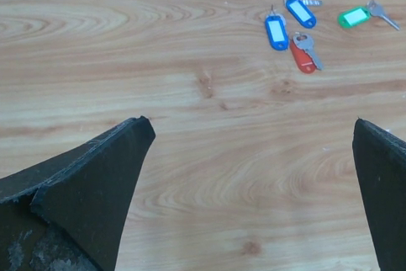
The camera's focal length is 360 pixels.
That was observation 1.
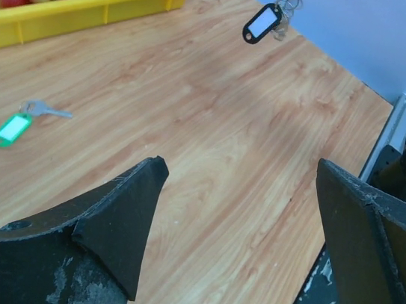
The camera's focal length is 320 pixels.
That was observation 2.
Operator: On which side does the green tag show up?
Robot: left
